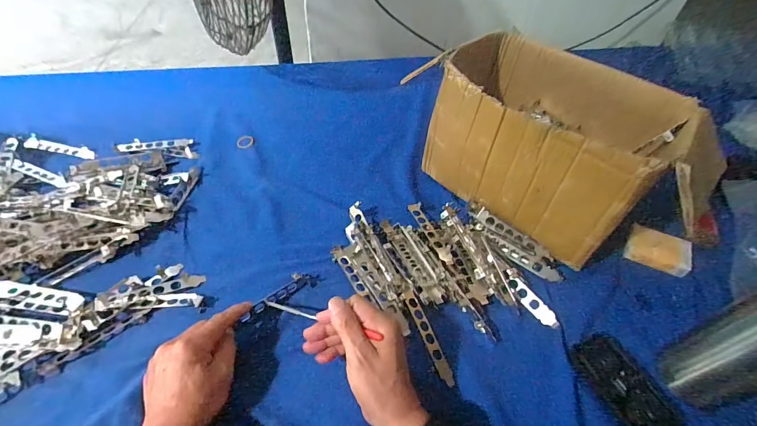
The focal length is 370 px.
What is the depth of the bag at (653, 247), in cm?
50.6
